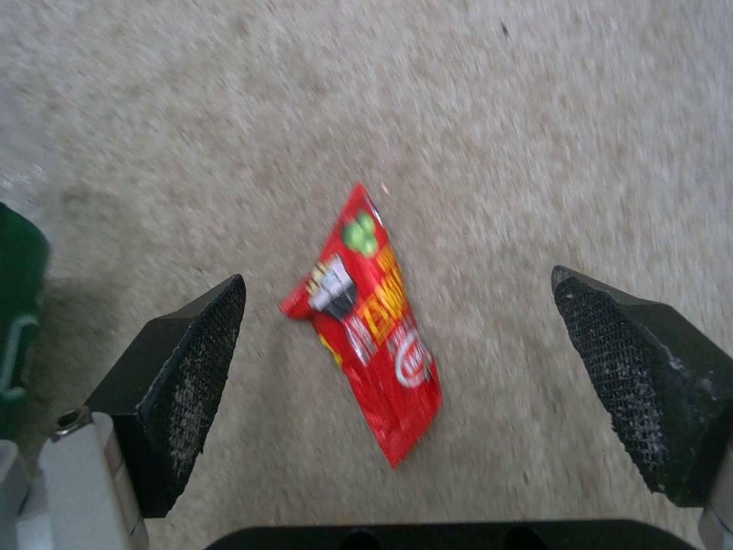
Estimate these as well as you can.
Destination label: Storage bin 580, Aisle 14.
- Give the depth of the red snack wrapper at [371, 328] relative to the camera. Report lengths in inches.
- 5.5 inches
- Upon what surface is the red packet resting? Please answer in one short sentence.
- The red packet is resting on a beige carpet.
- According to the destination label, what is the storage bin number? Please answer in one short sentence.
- The storage bin number is 580.
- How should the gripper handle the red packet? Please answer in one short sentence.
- The gripper should close gently around the middle of the packet to avoid crushing its contents or tearing the wrapping.
- What's the distance between the red snack wrapper at [371, 328] and the point at [209, 333]? Report lengths in inches.
- 2.4 inches
- Is the point at [386, 369] further away from the camera than the point at [285, 243]? Return a boolean.
- false
- I want to know how far the point at [230, 215] is from the camera. Report lengths in inches.
- 6.5 inches
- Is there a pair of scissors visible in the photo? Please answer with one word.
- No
